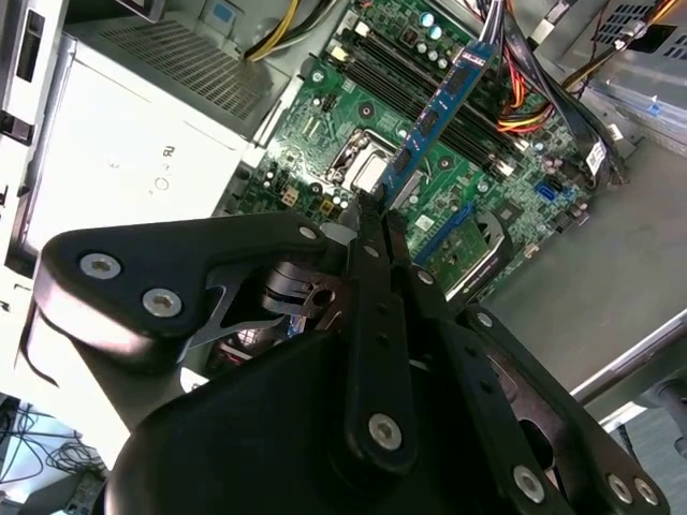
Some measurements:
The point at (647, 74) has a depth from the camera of 9 in.
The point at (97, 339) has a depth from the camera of 3 in.
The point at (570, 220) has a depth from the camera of 14 in.
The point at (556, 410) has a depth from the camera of 4 in.
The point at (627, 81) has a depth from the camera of 9 in.
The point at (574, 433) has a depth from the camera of 4 in.
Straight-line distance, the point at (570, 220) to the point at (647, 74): 6 in.
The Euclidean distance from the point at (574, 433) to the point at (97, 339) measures 4 in.
